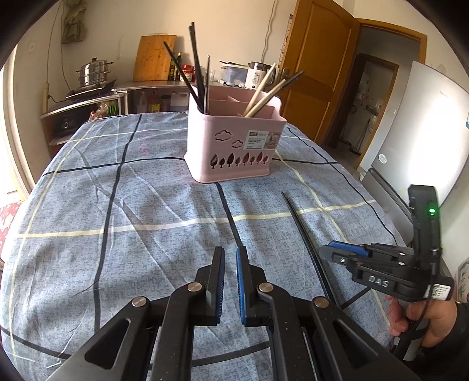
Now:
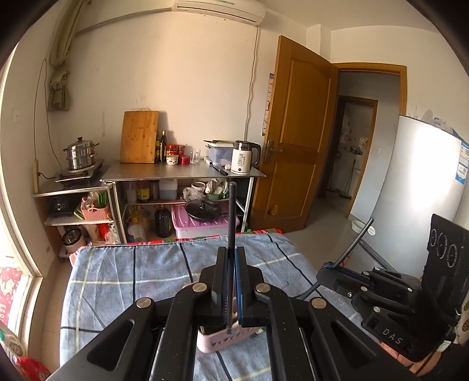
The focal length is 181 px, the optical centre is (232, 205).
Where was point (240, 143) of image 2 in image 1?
[256, 63]
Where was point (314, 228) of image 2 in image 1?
hidden
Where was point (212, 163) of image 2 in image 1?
[225, 83]
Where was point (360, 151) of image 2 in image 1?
[376, 111]
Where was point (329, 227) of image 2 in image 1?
hidden
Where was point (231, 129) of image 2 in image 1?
[247, 58]
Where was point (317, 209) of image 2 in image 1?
hidden
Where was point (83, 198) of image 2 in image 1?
[92, 112]
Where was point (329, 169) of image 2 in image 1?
[342, 120]
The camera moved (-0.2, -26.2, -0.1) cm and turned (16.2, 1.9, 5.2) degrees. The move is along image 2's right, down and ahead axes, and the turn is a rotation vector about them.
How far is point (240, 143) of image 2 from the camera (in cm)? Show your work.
In image 1: (256, 63)
Lens distortion: too large to triangulate
Depth by eye ≈ 124.0 cm
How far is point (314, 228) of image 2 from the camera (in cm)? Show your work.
In image 1: hidden, so can't triangulate
Depth by eye ≈ 219.4 cm
